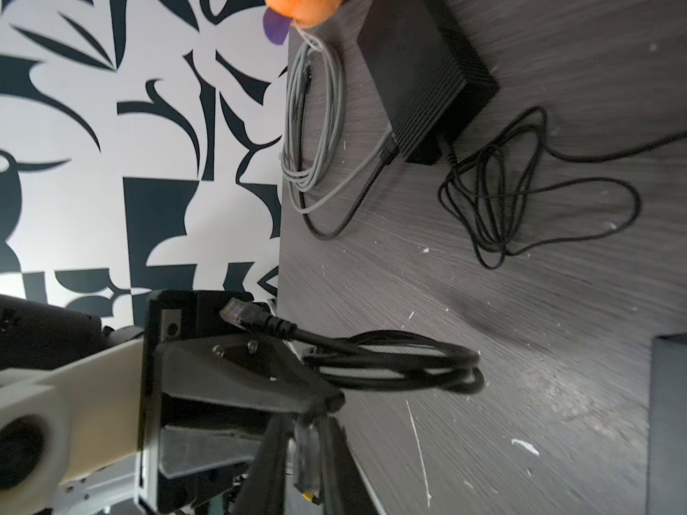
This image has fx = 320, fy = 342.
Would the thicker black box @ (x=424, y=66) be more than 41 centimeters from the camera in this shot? nope
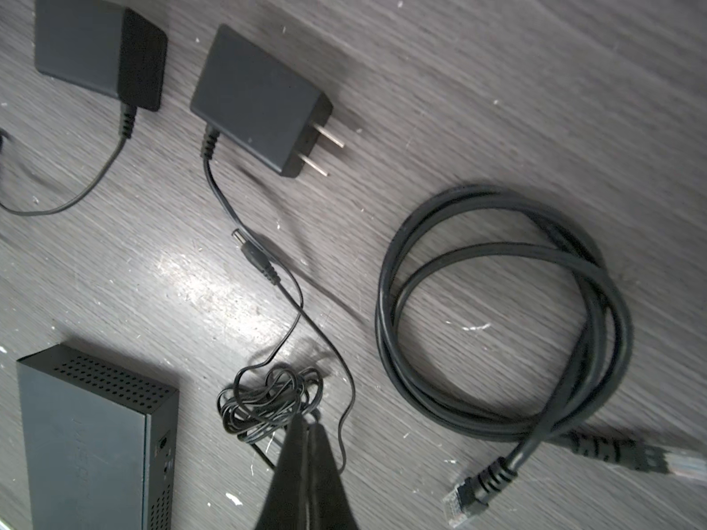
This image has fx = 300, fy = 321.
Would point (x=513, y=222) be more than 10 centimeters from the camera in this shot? yep
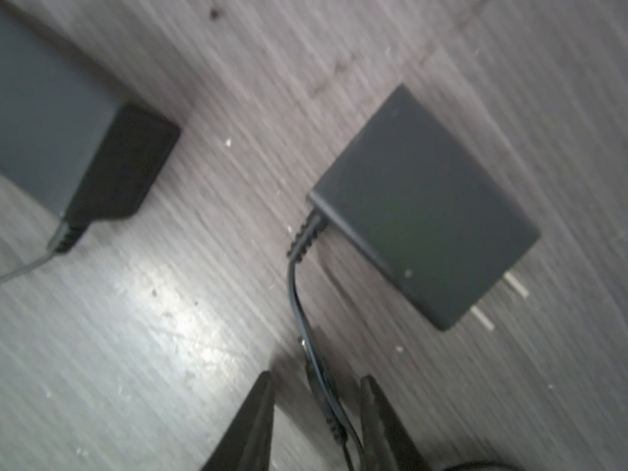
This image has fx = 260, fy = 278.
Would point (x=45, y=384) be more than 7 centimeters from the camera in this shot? yep
